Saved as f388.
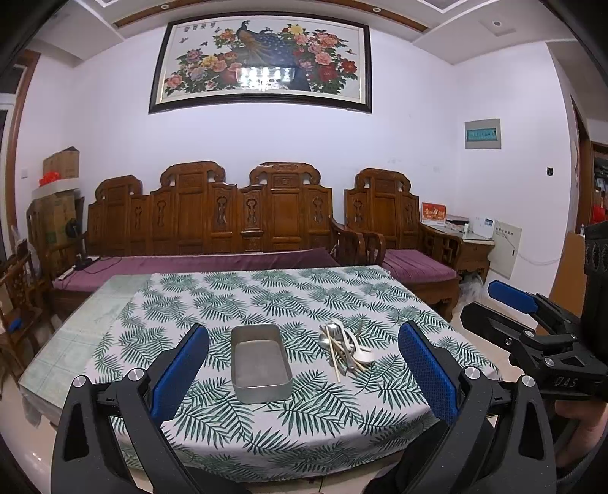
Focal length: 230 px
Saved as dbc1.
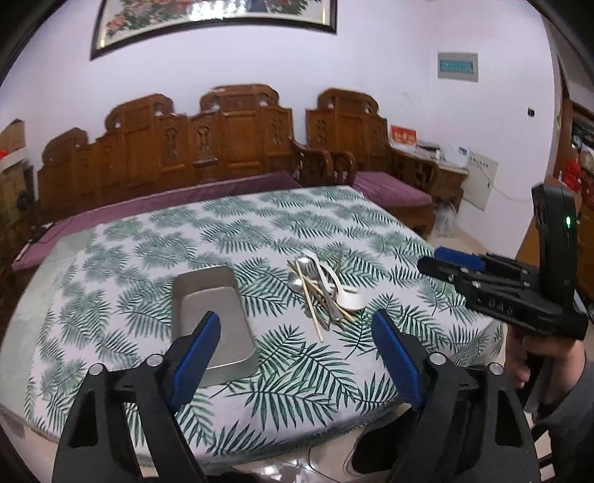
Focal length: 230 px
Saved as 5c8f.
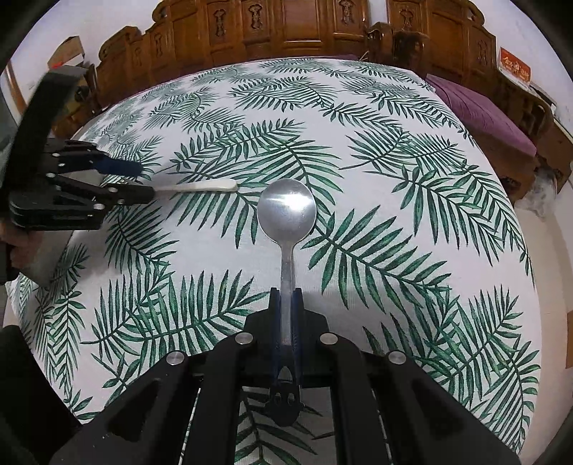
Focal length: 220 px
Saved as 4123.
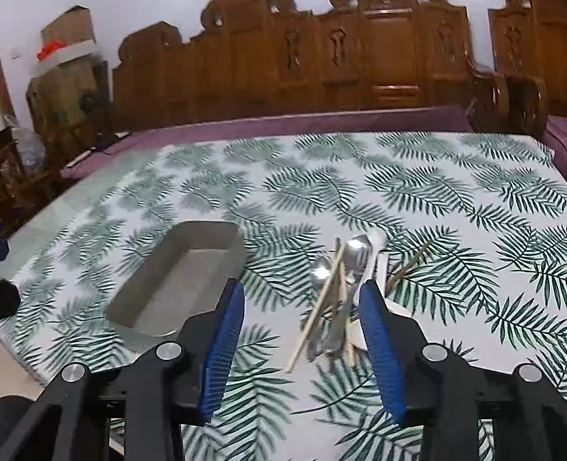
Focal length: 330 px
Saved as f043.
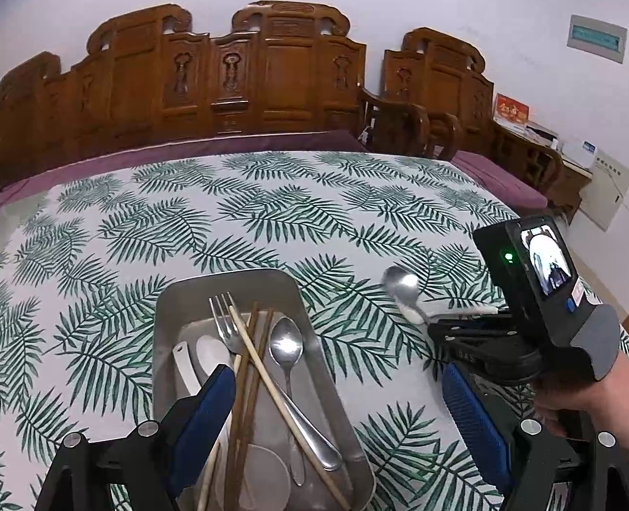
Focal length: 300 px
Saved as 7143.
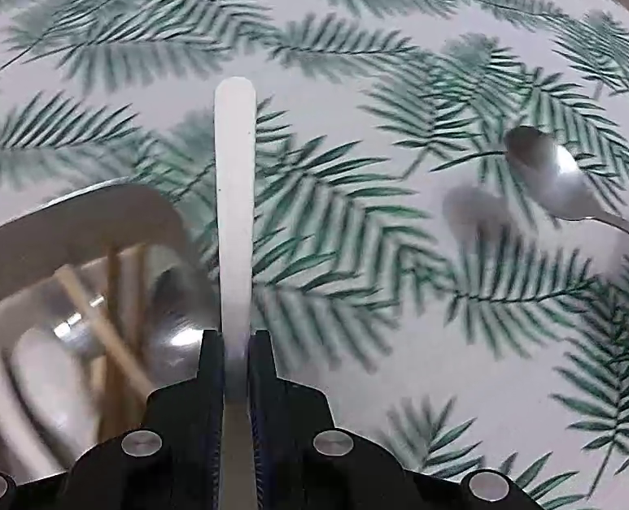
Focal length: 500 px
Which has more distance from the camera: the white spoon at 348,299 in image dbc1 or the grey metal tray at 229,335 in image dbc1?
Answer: The white spoon.
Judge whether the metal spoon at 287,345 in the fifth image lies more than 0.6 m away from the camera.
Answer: No.
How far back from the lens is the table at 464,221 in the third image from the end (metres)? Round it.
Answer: 0.45 m.
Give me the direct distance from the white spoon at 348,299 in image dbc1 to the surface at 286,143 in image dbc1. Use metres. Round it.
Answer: 1.30 m.
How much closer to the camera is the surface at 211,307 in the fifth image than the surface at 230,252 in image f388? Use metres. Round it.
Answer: 1.36 m.
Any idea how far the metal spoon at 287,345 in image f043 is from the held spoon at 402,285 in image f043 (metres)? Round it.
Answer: 0.15 m.
